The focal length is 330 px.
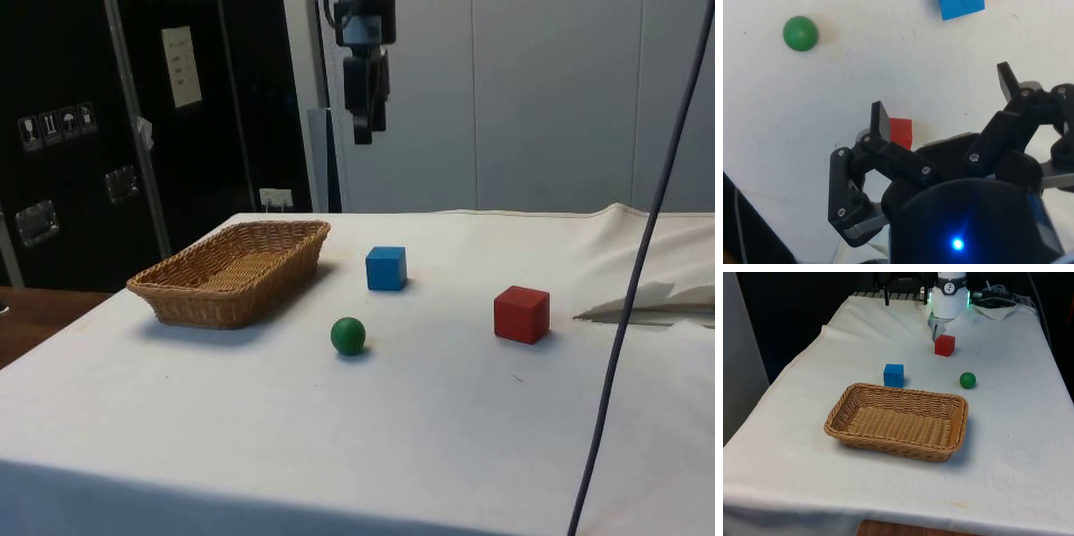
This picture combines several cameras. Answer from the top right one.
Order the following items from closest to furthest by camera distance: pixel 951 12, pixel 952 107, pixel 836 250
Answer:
pixel 951 12
pixel 952 107
pixel 836 250

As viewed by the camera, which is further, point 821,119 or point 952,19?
point 821,119

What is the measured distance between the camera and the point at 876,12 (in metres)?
0.43

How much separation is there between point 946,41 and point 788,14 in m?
0.21

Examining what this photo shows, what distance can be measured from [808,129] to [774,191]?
182mm

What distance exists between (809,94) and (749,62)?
9.4 centimetres

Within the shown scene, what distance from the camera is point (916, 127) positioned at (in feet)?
1.82

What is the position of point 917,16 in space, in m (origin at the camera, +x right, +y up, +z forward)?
(0.024, 0.157, 0.437)

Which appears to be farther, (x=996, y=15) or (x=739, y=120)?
(x=739, y=120)

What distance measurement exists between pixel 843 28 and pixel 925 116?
7.28 inches

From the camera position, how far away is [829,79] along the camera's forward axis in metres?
0.50

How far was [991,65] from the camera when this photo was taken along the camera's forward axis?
0.48 meters

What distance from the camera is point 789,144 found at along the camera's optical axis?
58.3cm

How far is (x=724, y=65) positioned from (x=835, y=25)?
0.582 ft

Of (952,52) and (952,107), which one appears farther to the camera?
(952,107)

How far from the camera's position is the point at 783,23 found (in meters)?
0.45

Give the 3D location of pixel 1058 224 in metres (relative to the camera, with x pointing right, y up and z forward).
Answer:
(0.339, -0.184, 0.716)

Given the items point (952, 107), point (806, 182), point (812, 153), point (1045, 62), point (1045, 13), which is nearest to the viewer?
point (1045, 13)

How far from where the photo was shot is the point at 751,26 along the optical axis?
448mm

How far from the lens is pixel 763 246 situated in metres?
0.79

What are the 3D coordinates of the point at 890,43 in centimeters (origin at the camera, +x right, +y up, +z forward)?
(-1.2, 13.0, 46.0)

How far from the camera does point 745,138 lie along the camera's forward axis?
575 millimetres

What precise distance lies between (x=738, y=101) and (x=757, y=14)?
15.1 centimetres
